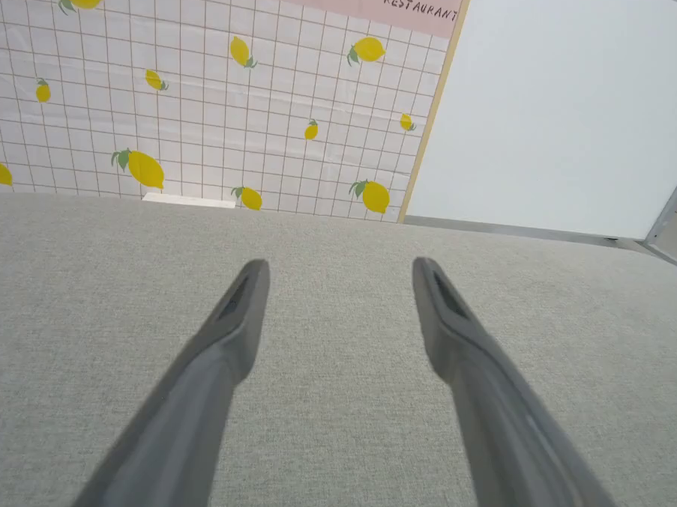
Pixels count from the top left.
point (357,198) depth:
39.4 inches
camera-to-point (277,199) distance:
38.1 inches
closest between point (381,291) and point (165,293):
point (165,293)
greater camera distance (point (436,91), point (333,329)):
point (436,91)
